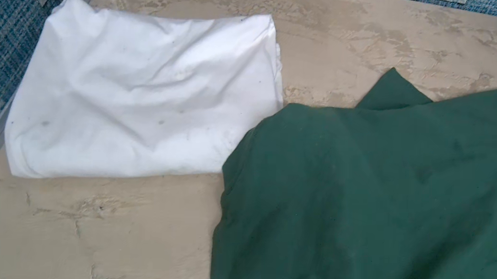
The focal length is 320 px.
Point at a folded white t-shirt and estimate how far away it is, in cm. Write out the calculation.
Location: (145, 98)
Endpoints: (19, 86), (282, 86)
Apparent size = 282 - 19 = 263 px
Actual size: about 27.7 cm
Distance from the camera = focal length * actual size / apparent size = 320 * 27.7 / 263 = 33.7 cm
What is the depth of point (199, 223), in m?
0.337
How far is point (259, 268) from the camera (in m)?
0.315
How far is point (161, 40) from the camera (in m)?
0.419
